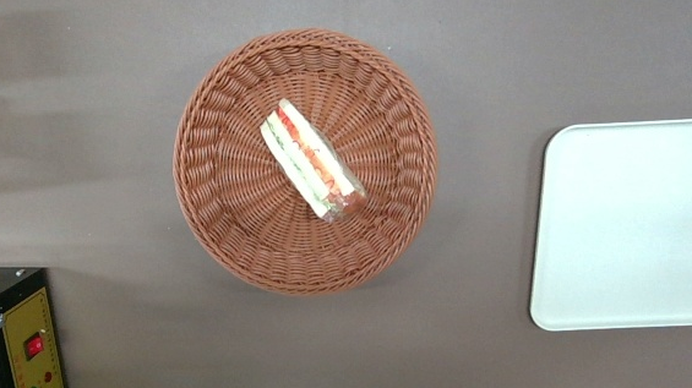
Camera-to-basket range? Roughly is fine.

58 cm

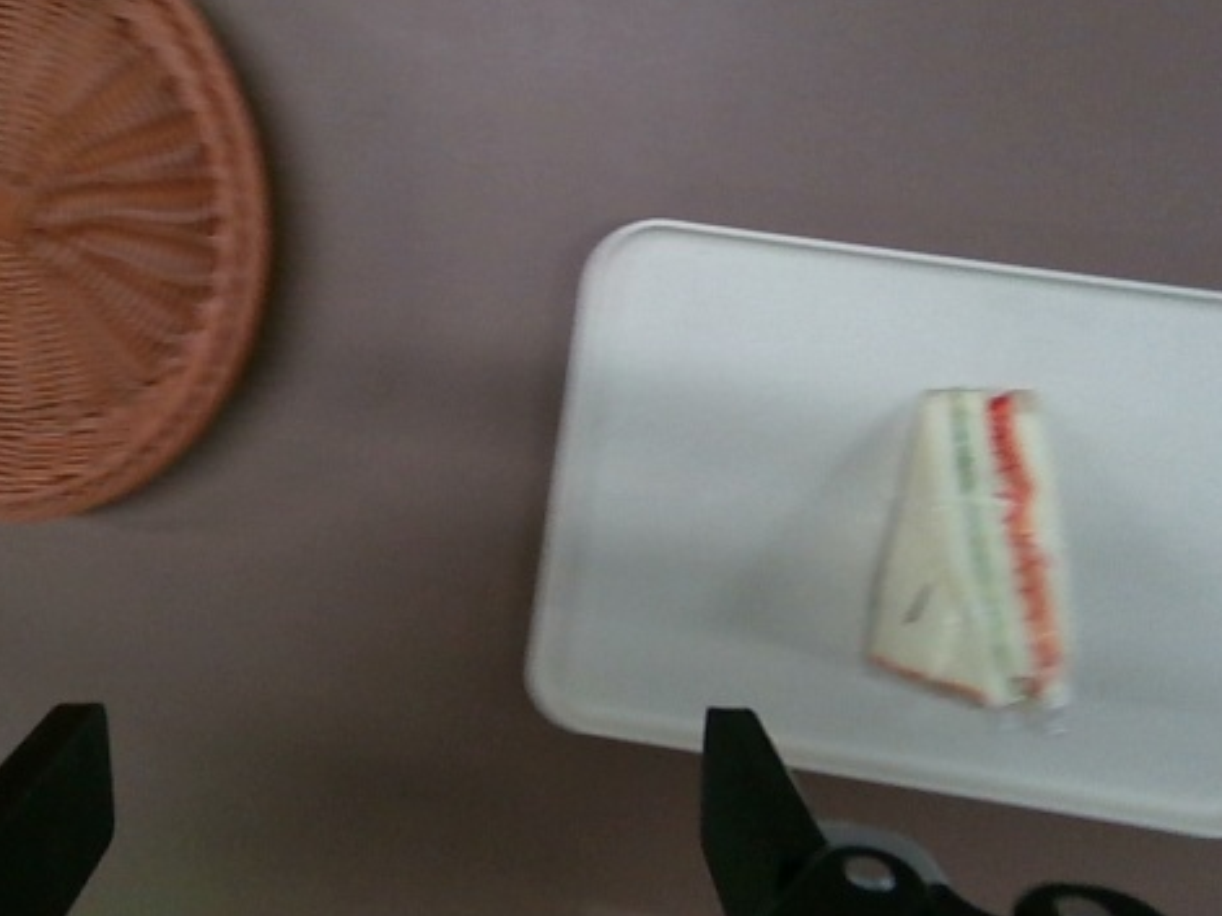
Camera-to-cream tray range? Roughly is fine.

49 cm

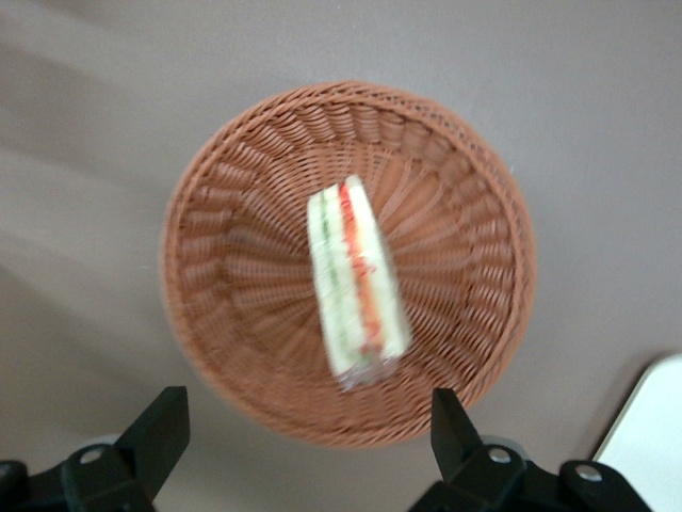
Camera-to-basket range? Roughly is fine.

34 cm

